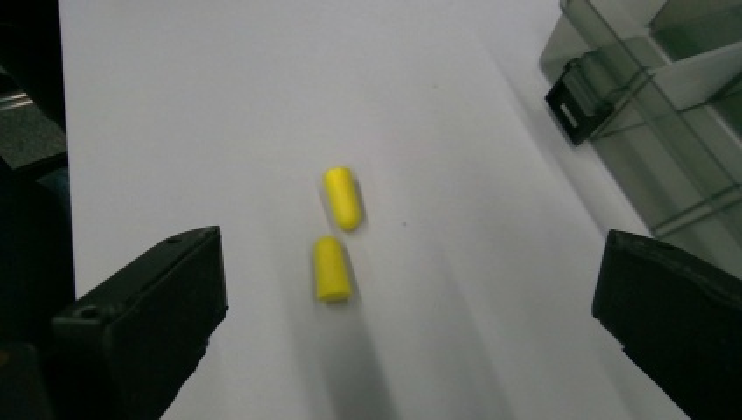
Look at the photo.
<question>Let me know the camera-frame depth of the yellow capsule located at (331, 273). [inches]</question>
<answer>Around 5 inches.</answer>
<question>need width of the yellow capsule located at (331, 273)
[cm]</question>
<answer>roughly 1 centimeter</answer>
